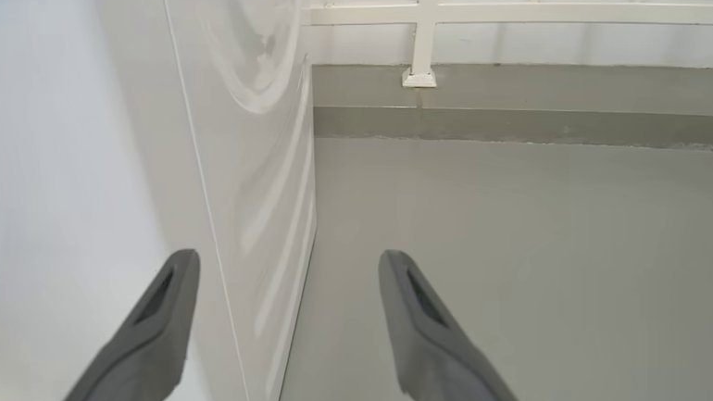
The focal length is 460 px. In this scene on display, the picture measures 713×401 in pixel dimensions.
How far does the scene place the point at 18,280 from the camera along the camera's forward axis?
214 mm

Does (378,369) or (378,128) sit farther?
(378,128)

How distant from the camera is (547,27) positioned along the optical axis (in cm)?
116.8

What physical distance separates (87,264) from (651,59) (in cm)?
132.7

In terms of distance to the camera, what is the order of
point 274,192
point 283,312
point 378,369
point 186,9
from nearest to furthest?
1. point 186,9
2. point 274,192
3. point 283,312
4. point 378,369

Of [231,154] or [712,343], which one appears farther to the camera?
[712,343]

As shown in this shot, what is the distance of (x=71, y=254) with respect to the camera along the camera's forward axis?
20.0 centimetres

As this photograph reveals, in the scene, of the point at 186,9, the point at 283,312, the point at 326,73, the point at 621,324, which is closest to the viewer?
the point at 186,9

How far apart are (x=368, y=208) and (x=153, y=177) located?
0.67 m

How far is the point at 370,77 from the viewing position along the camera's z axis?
116.2cm

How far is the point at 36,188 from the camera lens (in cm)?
17.8

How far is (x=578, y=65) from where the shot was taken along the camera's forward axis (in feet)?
3.97

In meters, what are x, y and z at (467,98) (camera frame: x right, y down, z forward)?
(0.233, -0.220, 1.058)

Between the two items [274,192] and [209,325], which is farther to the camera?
[274,192]

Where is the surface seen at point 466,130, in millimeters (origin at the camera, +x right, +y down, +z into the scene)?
(228, -149, 1040)

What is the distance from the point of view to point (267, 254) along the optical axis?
1.298ft

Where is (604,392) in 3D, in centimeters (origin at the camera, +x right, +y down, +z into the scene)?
(28.2, 22.2, 56.0)

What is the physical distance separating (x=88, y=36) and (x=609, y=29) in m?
1.26

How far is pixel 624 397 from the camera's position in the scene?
55.4 centimetres

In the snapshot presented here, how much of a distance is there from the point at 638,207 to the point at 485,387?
91.6cm

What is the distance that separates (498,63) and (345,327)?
2.862 ft

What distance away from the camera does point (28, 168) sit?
172 millimetres

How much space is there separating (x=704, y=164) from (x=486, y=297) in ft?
2.02
